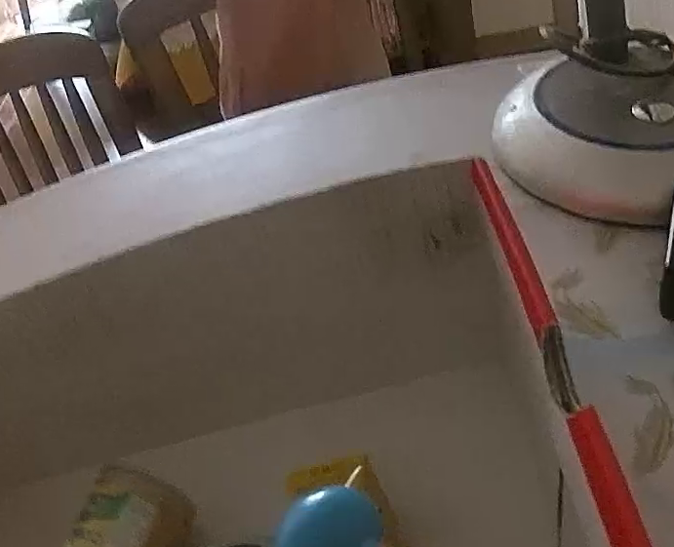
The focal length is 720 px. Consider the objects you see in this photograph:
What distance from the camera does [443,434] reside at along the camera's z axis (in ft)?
0.95

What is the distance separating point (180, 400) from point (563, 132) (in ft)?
0.80

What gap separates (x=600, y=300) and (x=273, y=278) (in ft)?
0.51

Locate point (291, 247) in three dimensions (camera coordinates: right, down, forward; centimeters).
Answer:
(-1.7, -1.0, 26.8)

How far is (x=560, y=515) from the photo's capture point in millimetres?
243

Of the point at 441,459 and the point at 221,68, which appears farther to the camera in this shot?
the point at 221,68

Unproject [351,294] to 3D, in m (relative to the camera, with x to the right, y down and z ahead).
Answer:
(0.006, 0.008, 0.282)

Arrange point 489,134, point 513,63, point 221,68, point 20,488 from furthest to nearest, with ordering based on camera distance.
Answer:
point 221,68
point 513,63
point 489,134
point 20,488

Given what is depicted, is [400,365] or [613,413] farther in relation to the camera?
[400,365]

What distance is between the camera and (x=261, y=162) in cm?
49.2

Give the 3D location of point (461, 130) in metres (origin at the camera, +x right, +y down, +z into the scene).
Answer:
(0.079, -0.095, 0.462)

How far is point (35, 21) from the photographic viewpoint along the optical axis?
3.08 meters

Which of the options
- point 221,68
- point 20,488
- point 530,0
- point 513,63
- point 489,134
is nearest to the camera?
point 20,488

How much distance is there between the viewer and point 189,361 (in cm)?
29.5

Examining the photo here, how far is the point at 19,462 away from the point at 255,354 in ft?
0.43

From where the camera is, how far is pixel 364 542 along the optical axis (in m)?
0.12

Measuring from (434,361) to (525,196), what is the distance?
0.14 metres

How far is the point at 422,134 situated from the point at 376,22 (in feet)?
1.76

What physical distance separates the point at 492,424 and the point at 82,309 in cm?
17.0

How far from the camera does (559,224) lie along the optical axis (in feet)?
1.22

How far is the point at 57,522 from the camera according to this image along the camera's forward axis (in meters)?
0.31

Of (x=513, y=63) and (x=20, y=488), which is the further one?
(x=513, y=63)

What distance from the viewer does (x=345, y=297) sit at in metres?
0.28
